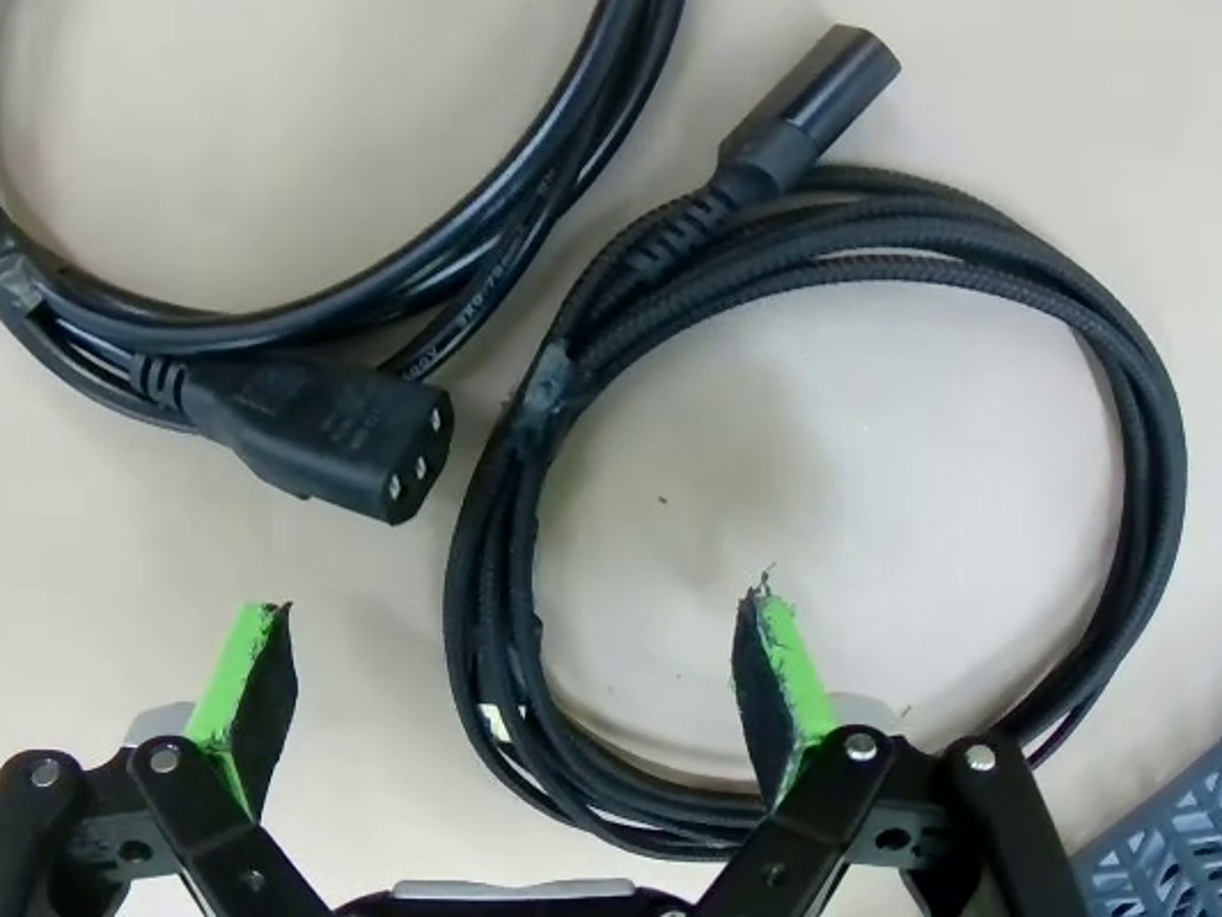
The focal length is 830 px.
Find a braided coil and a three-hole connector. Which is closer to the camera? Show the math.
Braided coil: at (1140, 473), depth ≈ 14.6 cm
Three-hole connector: at (335, 429), depth ≈ 12.6 cm
Depths: 12.6 < 14.6
Answer: three-hole connector
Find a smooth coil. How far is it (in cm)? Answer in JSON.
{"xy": [638, 74], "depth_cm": 13.0}
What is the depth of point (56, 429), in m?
0.16
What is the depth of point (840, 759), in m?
0.10
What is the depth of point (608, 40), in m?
0.12
